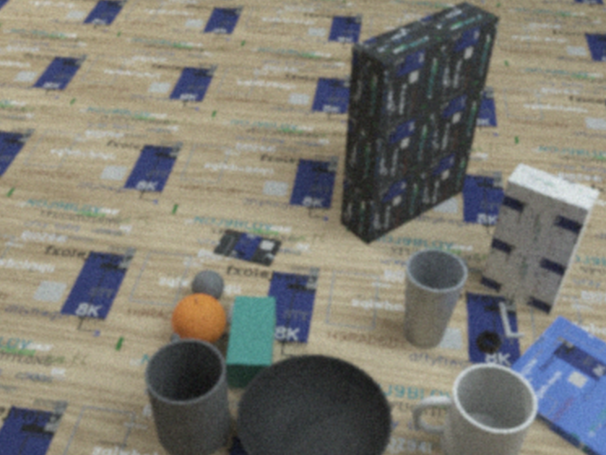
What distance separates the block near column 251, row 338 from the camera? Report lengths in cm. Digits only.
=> 82.6
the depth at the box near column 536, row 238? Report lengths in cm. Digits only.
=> 86.1
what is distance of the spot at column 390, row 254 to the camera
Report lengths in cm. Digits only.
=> 100.0
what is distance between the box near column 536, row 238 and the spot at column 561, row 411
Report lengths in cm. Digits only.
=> 20.2
